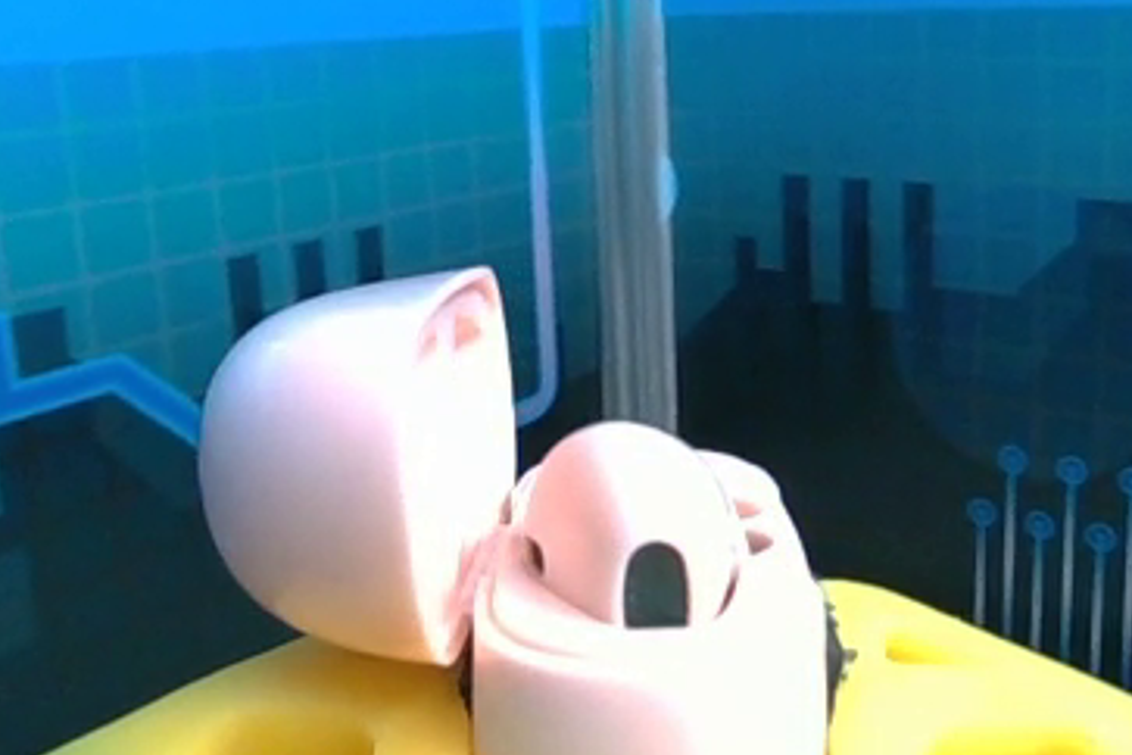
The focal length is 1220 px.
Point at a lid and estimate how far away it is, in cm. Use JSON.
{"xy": [357, 432], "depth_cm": 7.0}
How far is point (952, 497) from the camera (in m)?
0.78
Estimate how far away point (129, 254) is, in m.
0.58
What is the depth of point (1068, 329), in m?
0.72
